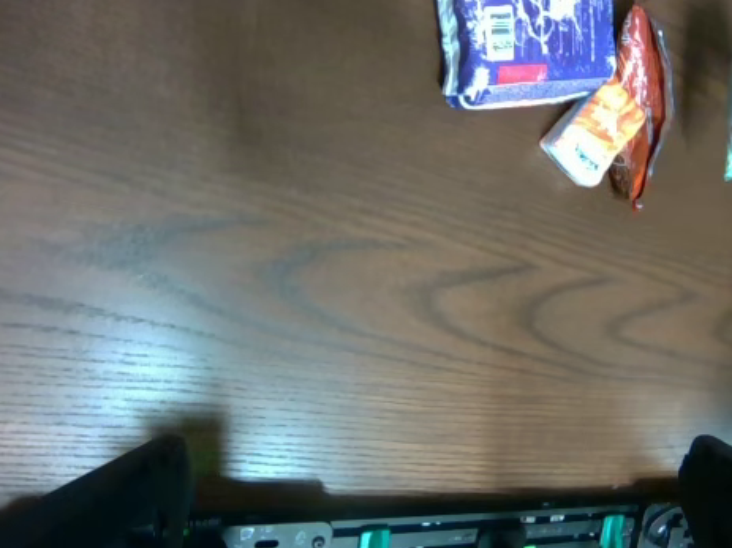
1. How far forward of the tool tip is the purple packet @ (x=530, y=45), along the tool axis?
about 12.3 inches
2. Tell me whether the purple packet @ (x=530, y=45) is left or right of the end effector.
right
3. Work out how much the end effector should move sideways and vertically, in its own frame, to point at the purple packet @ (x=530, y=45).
2.6 inches right and 2.5 inches up
